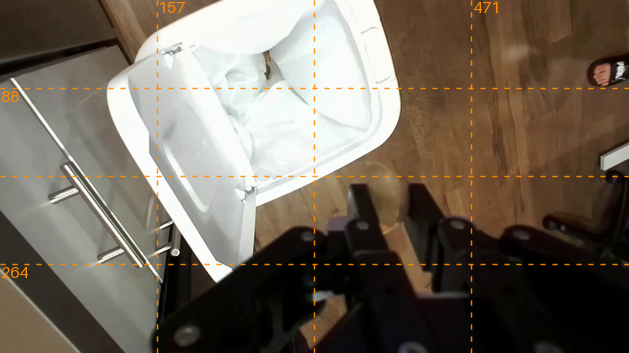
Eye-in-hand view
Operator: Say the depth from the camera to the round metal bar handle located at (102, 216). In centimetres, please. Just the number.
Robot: 37.6
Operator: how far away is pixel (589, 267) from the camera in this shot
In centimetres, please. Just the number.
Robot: 10.4
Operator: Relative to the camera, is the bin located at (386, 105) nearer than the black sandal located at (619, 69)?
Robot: Yes.
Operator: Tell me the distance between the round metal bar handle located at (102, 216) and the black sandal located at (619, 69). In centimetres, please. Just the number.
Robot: 195.4
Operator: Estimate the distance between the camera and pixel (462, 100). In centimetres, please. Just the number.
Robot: 145.2
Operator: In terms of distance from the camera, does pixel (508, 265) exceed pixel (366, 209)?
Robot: No.
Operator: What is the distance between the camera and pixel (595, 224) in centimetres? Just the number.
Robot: 193.5
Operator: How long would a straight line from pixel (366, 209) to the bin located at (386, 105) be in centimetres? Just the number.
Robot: 54.3
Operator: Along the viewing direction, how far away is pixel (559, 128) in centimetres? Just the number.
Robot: 164.7
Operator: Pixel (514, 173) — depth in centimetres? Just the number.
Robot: 165.9
